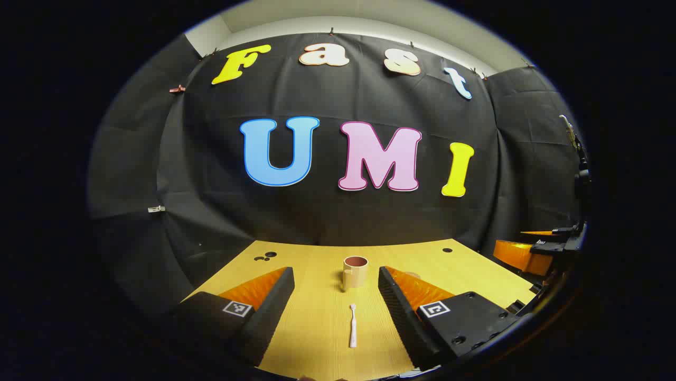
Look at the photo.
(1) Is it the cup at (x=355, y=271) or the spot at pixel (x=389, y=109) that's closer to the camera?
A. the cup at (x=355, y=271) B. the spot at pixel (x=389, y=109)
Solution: A. the cup at (x=355, y=271)
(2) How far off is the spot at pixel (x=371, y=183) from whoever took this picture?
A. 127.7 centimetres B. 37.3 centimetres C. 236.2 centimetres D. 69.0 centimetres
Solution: D. 69.0 centimetres
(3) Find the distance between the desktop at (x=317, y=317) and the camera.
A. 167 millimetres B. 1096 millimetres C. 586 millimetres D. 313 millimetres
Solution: D. 313 millimetres
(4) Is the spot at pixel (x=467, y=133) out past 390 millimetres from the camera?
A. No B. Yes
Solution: B. Yes
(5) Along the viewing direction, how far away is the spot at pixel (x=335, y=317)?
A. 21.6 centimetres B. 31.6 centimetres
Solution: B. 31.6 centimetres
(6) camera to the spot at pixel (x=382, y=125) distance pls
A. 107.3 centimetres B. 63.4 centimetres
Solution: B. 63.4 centimetres
